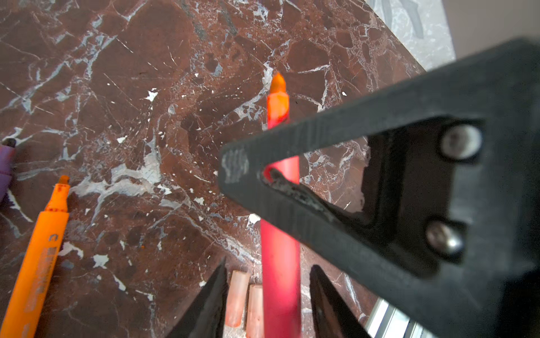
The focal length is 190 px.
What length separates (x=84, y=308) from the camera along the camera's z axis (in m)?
0.138

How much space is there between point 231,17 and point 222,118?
140mm

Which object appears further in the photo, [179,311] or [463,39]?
[463,39]

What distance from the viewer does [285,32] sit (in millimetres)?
270

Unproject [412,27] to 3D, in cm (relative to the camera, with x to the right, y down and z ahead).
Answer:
(29.3, -26.9, 38.8)

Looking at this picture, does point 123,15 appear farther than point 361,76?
No

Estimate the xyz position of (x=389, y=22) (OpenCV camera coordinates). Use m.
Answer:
(0.250, -0.282, 0.392)

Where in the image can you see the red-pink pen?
(280,248)

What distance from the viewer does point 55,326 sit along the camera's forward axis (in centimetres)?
13.1

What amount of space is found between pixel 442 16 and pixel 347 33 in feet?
0.685

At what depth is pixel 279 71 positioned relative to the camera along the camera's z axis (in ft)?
0.814

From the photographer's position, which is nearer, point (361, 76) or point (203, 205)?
point (203, 205)

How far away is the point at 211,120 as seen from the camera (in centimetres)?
20.3

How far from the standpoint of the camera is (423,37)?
0.386 m

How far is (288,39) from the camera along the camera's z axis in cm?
26.9

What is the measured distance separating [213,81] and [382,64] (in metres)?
0.282

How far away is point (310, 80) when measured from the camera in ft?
0.854

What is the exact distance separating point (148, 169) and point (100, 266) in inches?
3.06
